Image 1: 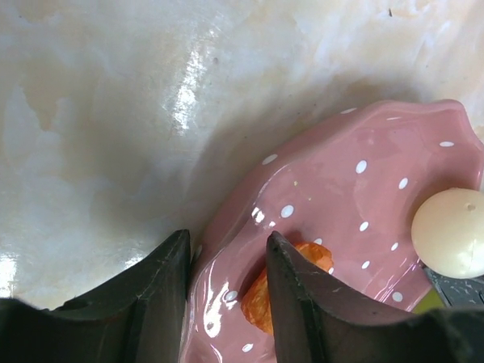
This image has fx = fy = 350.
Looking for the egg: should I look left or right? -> Right.
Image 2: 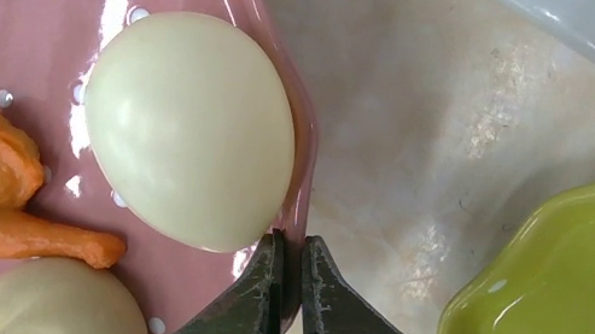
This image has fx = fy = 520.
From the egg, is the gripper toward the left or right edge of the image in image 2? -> Right.
